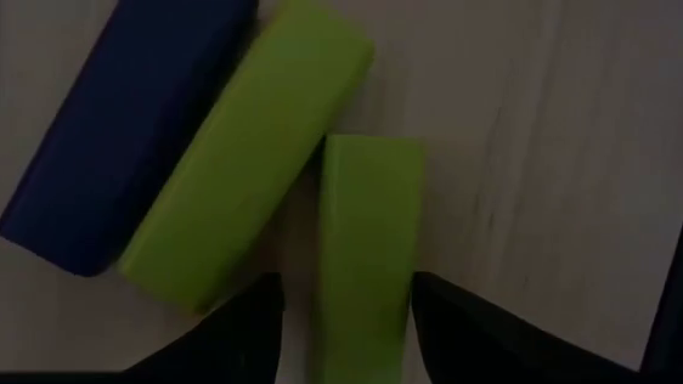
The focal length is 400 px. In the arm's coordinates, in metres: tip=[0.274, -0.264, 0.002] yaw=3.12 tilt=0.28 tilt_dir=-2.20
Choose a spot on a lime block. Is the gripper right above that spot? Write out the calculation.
Lime block: at (366, 267)
Going straight down, the gripper lands at: (347, 291)
Gap right in the image ≈ 0.000 m
Gap up in the image ≈ 0.011 m
Image right, in the arm's axes = (cos(yaw), sin(yaw)) = (cos(3.12), sin(3.12)) = (-1.000, 0.022)
Image up, in the arm's axes = (-sin(yaw), cos(yaw)) = (-0.022, -1.000)
Move = gap right × image right + gap up × image up = 0.000 × (-1.000, 0.022) + 0.011 × (-0.022, -1.000) = (0.000, -0.011) m
New position = tip + move = (0.274, -0.264) + (0.000, -0.011) = (0.274, -0.275) m
Length of the move = √(0.000² + (-0.011)²) = 0.011 m
Lined up (within 0.02 m)? 0.011 < 0.02, so yes
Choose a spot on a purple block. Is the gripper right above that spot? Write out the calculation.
Purple block: at (120, 126)
Going straight down, the gripper lands at: (347, 291)
Gap right in the image ≈ -0.054 m
Gap up in the image ≈ 0.043 m
Image right, in the arm's axes = (cos(yaw), sin(yaw)) = (cos(3.12), sin(3.12)) = (-1.000, 0.022)
Image up, in the arm's axes = (-sin(yaw), cos(yaw)) = (-0.022, -1.000)
Move = gap right × image right + gap up × image up = -0.054 × (-1.000, 0.022) + 0.043 × (-0.022, -1.000) = (0.053, -0.044) m
New position = tip + move = (0.274, -0.264) + (0.053, -0.044) = (0.327, -0.308) m
Length of the move = √(0.053² + (-0.044)²) = 0.069 m
Lined up (within 0.02 m)? 0.069 ≥ 0.02, so no
